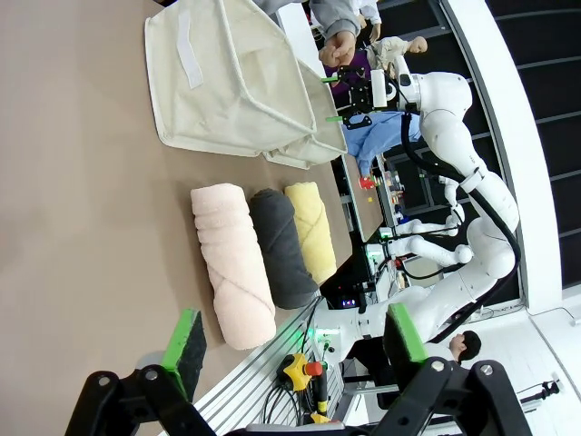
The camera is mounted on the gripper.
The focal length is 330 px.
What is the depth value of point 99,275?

27.9 centimetres

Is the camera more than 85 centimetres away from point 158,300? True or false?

false

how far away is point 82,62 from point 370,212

221.6 centimetres

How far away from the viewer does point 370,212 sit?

234.7 centimetres

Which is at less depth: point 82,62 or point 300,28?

point 82,62

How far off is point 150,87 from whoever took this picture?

39.6 centimetres

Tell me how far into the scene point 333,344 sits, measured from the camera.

102.7 centimetres

